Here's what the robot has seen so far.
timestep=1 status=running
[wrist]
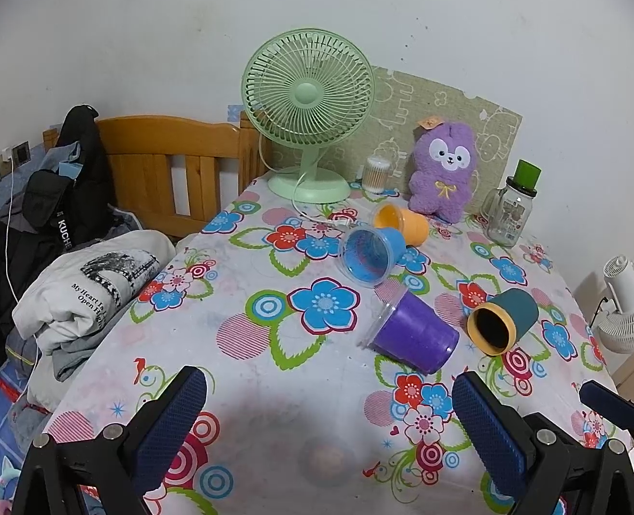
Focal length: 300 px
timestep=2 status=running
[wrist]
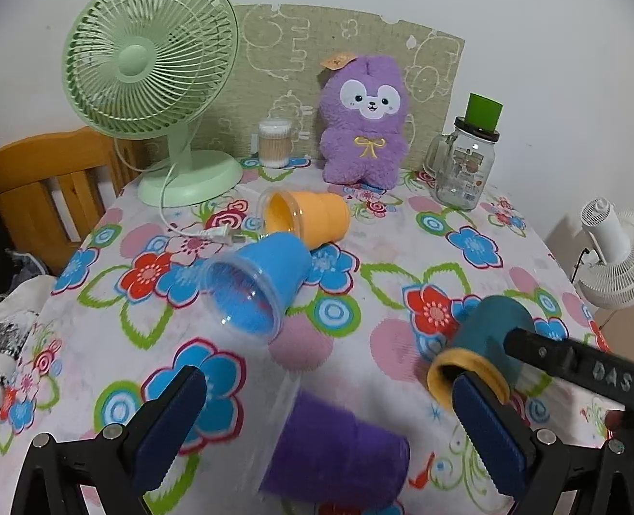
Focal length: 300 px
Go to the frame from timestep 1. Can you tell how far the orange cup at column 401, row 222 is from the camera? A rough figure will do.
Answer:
423 mm
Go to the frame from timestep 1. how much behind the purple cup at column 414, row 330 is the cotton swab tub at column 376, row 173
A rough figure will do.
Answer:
386 mm
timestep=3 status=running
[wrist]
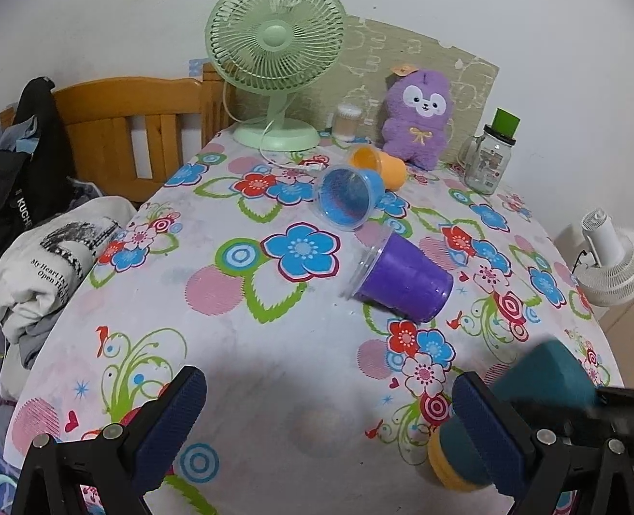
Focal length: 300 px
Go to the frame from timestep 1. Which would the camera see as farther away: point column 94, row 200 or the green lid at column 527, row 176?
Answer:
point column 94, row 200
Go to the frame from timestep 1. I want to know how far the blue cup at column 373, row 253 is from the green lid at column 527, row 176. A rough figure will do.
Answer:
387 mm
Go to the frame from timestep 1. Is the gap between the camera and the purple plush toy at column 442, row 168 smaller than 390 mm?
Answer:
no
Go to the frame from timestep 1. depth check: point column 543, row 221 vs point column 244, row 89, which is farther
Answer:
point column 543, row 221
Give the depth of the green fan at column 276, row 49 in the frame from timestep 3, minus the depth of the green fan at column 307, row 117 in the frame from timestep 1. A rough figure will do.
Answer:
-85 mm
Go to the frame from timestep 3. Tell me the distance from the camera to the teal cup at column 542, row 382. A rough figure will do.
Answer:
111 mm
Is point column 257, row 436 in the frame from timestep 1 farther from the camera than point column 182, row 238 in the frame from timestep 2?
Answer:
no
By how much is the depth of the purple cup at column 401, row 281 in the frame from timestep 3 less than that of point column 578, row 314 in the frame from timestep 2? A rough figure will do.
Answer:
49 mm
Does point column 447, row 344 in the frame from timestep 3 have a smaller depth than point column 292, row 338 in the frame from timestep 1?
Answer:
yes
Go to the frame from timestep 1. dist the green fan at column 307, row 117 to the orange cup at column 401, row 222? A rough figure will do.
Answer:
227 mm
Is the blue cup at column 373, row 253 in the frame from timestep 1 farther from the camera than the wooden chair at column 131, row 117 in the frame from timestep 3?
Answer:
no
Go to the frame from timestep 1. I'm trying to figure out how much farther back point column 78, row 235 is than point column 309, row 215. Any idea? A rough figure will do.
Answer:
117 mm
